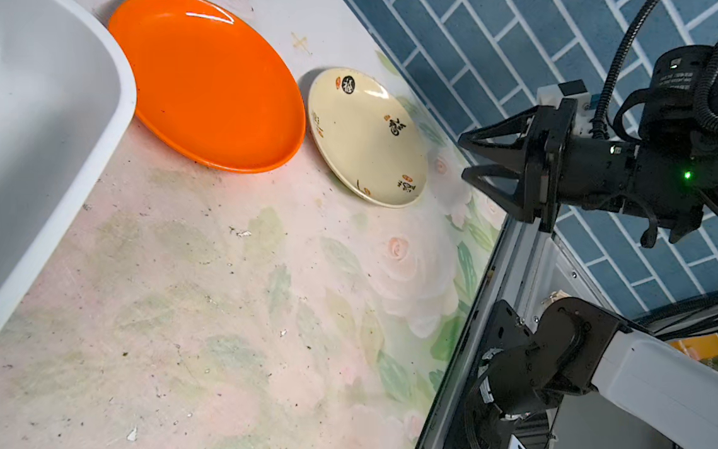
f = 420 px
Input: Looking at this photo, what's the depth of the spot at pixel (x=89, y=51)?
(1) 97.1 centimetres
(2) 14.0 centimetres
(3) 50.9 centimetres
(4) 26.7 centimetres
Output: (4)
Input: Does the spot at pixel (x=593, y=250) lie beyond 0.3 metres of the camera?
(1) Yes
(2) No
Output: (1)
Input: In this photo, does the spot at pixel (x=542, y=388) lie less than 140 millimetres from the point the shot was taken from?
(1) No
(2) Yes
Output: (1)
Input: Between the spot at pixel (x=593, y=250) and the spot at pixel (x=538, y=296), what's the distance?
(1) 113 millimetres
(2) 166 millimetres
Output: (2)
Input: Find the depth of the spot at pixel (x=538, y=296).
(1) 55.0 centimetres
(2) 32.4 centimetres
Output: (1)
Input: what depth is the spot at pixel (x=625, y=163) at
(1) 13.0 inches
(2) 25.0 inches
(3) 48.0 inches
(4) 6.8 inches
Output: (1)
